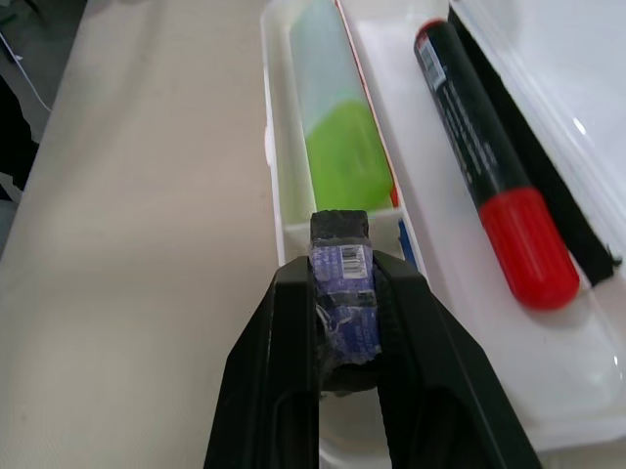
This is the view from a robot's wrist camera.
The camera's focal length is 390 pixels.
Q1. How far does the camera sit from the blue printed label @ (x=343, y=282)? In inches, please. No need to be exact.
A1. around 3 in

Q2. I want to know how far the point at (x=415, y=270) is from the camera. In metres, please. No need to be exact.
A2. around 0.08 m

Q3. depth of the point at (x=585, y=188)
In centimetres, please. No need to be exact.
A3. around 13 cm

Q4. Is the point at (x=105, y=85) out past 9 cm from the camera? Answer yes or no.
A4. yes

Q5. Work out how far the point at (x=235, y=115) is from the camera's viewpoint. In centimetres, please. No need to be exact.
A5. around 19 cm

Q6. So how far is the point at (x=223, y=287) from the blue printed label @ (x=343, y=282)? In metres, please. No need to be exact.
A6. around 0.07 m

